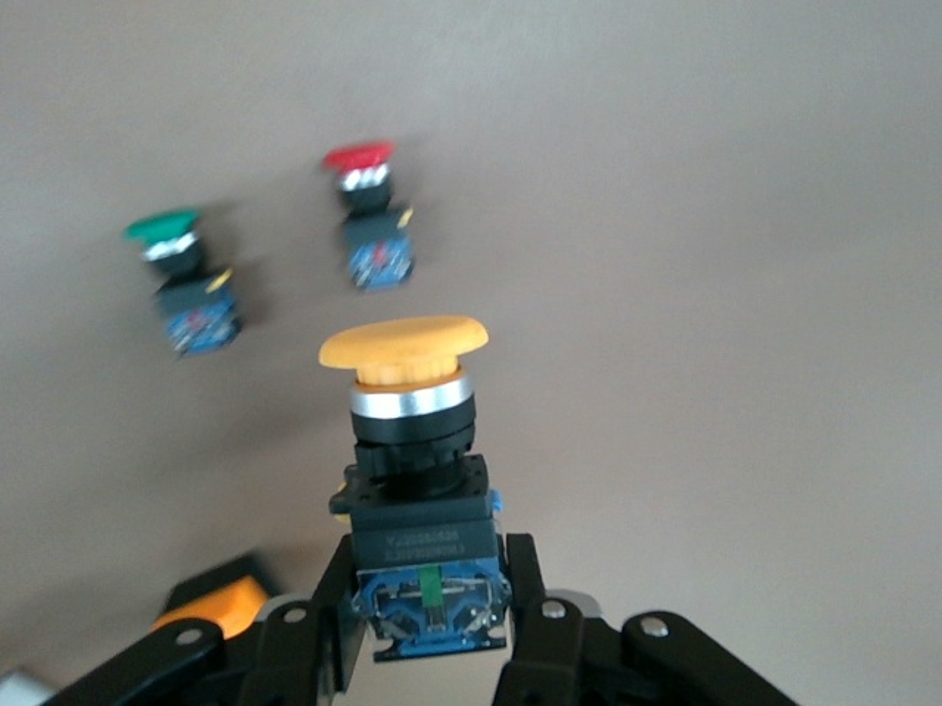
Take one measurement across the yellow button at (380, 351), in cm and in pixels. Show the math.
True size ≈ 3.7 cm
Edges: (320, 351), (471, 351)
Size in the image = 471 - 320 = 151 px
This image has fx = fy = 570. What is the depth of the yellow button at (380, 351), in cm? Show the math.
Distance = focal length * true size / size in the image = 570 * 3.7 / 151 = 14.0 cm
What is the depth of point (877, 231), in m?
0.393
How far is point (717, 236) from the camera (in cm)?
37.9
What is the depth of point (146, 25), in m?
0.295
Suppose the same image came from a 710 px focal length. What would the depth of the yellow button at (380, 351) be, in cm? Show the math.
Distance = focal length * true size / size in the image = 710 * 3.7 / 151 = 17.4 cm
